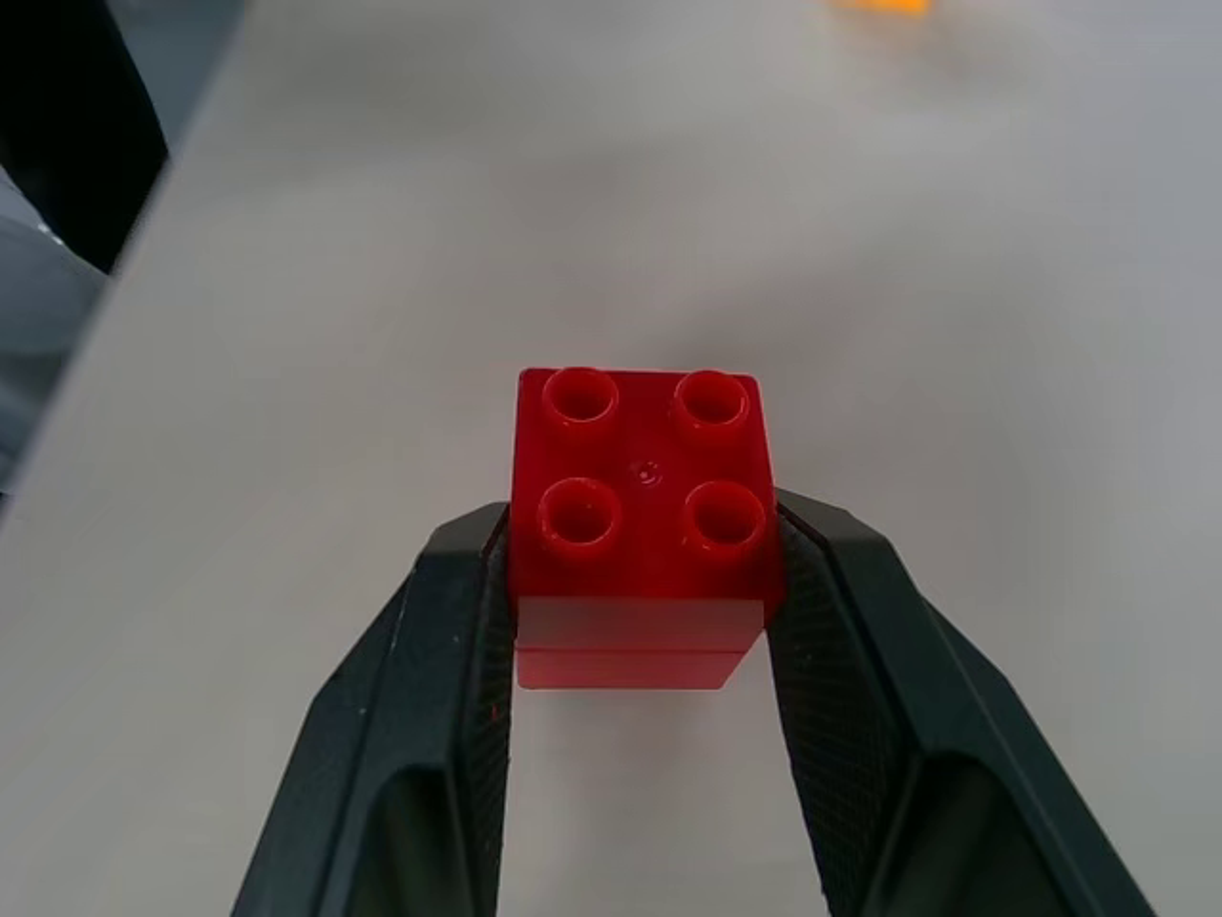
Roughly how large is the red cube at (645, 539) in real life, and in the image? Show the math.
Physical size ≈ 4.0 cm
Edges: (645, 373), (645, 686)
Size in the image = 686 − 373 = 313 px
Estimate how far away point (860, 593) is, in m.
0.068
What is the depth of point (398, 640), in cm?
6.6
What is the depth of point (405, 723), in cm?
6.0
